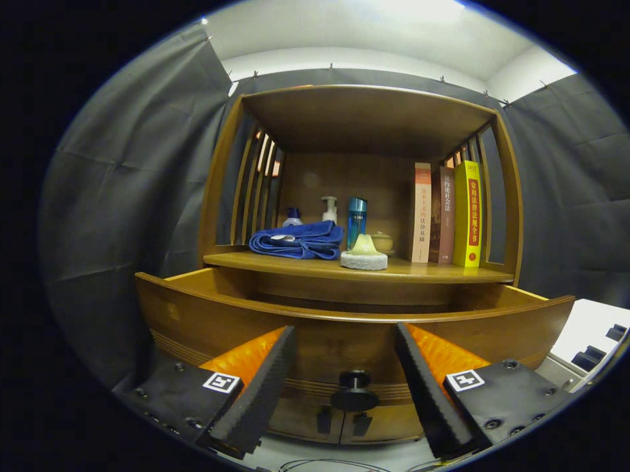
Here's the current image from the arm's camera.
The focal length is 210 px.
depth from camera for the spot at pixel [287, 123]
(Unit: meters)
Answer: I'd estimate 0.526 m.
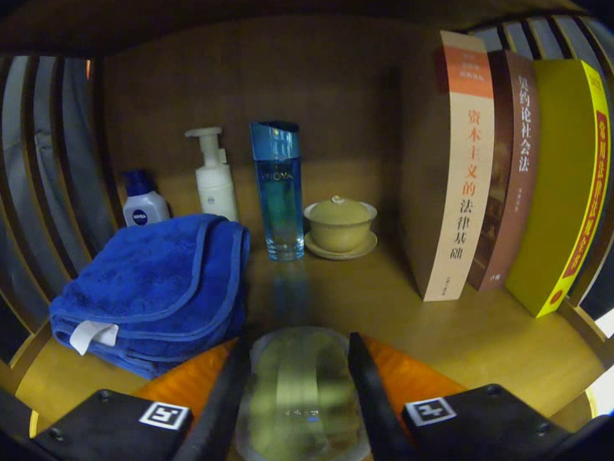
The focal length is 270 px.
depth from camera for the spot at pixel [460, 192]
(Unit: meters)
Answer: I'd estimate 0.200 m.
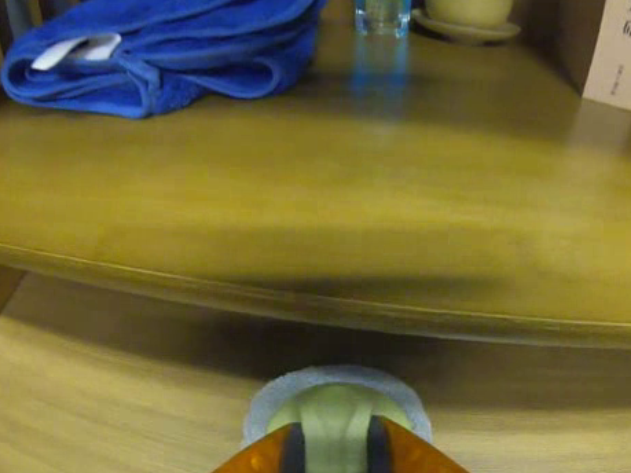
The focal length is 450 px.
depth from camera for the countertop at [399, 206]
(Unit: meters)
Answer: I'd estimate 0.154 m.
